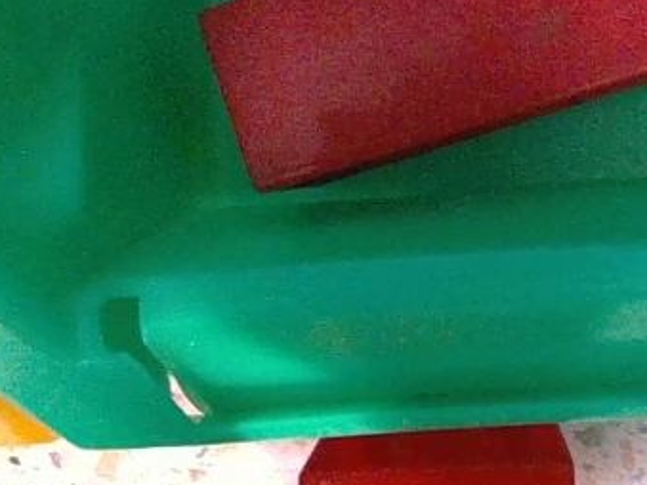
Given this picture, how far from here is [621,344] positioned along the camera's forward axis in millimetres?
70

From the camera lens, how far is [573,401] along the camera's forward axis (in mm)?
76

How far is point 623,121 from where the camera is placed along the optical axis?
0.10 metres

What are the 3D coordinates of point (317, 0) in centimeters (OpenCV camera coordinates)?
(0.0, -2.4, 7.5)

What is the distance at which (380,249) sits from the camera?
7.0cm

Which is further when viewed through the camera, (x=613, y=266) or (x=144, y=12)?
(x=144, y=12)

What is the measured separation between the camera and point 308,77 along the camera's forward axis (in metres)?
0.08

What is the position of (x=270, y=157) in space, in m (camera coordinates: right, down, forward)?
(-0.005, -0.009, 0.078)

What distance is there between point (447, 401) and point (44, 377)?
3.9 cm

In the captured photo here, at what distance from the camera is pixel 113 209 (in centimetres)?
7.8

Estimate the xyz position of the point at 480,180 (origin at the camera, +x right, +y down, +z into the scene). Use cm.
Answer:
(2.2, -0.9, 10.5)

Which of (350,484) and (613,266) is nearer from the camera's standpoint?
(613,266)

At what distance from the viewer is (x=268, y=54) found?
7.7cm

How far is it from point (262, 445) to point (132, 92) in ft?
0.20

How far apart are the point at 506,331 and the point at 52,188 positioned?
0.04m

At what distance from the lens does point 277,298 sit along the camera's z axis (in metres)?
0.07

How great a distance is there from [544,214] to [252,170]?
3.0cm

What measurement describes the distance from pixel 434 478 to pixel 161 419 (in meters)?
0.03

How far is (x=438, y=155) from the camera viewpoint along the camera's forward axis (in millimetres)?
105
